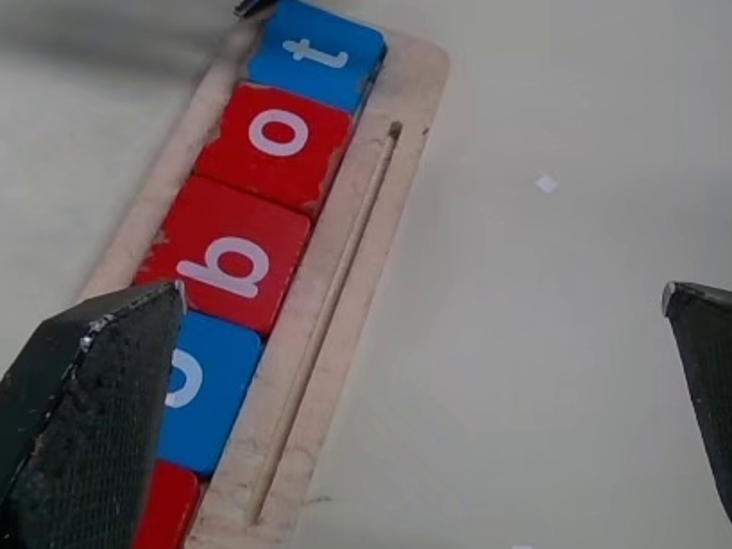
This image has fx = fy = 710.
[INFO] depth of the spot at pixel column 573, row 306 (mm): 171
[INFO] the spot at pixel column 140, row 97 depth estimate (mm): 180
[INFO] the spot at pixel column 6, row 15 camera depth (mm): 186
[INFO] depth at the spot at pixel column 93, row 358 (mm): 73
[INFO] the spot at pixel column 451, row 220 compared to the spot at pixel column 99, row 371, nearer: spot at pixel column 99, row 371
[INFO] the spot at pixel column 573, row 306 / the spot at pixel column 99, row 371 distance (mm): 124
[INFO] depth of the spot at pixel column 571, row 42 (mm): 212
